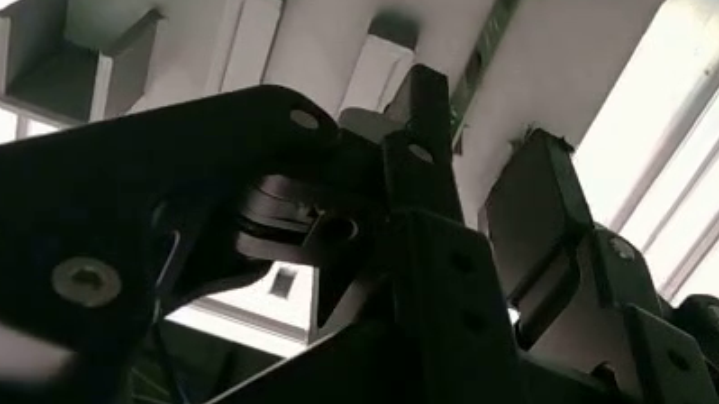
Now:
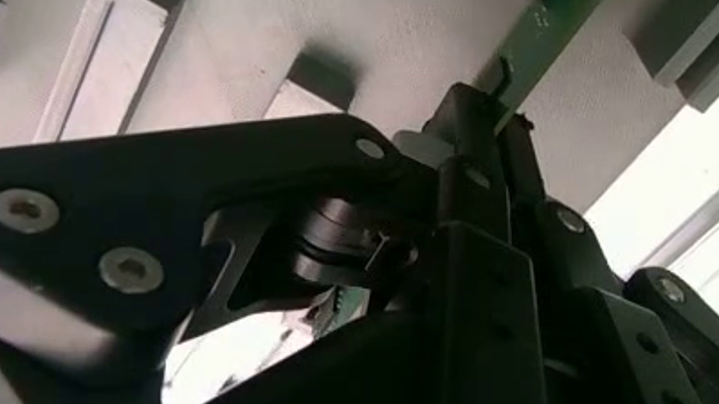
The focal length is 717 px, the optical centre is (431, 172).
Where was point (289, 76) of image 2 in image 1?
[370, 31]
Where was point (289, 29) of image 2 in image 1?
out of view
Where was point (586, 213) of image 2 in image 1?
[605, 102]
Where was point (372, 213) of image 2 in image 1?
moved
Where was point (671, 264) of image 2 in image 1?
[680, 132]
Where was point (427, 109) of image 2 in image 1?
[471, 39]
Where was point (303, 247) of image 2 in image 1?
moved
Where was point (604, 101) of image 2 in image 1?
[599, 10]
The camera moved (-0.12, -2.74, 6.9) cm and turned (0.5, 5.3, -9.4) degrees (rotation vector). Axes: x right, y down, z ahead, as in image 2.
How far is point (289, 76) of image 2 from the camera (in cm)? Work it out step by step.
Same point in image 1: (370, 31)
Lens distortion: small
With the camera's turn undone = (370, 31) rotated by (-0.5, -5.3, 9.4) degrees = (327, 22)
Shift in y = 22 − 76 = -54 px
Pixels from centre = 22 − 172 = -150 px
Depth = (focal length × move down − pixels from centre × move ahead) ÷ shift = (717 × (-2.74) − (-150) × 6.9) ÷ (-54) = (-1964.58 − (-1035)) ÷ (-54) = -929.58 ÷ (-54) = 17.2 cm
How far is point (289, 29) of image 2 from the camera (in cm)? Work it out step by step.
Same point in image 1: out of view, so can't triangulate
Estimated depth ≈ 17.6 cm
